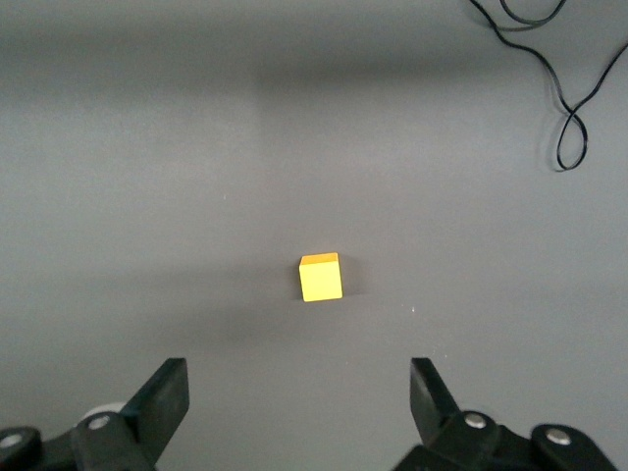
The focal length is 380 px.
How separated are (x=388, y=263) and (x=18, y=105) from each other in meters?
0.546

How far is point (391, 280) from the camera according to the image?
1.762 ft

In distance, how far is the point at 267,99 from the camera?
0.497 m

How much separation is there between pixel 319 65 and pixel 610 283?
0.502m

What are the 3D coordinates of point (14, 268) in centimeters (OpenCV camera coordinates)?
(-44.3, 4.6, 55.0)

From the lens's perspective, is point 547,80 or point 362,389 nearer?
point 547,80

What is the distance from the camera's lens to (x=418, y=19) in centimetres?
47.4

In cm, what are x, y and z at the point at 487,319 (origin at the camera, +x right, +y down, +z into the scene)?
(24.6, 11.9, 54.4)

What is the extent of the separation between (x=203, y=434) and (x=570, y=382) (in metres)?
0.564

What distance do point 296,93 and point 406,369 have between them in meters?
0.421

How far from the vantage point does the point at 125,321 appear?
0.561 metres

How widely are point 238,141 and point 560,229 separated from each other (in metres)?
0.454

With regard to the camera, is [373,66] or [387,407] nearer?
[373,66]

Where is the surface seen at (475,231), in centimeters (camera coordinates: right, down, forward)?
(21.8, -0.8, 52.1)

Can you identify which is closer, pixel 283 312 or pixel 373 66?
pixel 373 66

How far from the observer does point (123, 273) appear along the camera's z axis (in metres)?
0.547

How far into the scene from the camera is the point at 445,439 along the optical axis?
0.099m

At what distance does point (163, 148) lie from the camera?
51.2 centimetres

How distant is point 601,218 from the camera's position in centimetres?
51.2

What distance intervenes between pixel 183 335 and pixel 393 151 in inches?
15.76

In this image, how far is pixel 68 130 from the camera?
1.678ft
